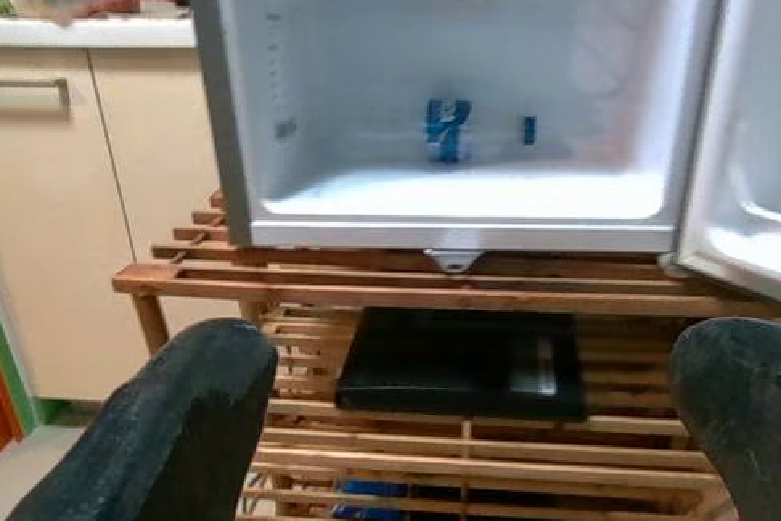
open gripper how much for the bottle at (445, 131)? It measures about 4.2 centimetres.
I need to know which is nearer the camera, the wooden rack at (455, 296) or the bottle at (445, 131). The wooden rack.
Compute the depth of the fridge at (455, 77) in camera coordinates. Somewhere near 69.5 centimetres.
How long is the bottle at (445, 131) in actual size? Looks like 6.8 centimetres.
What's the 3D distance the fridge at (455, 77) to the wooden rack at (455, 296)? That's roughly 28.6 centimetres.
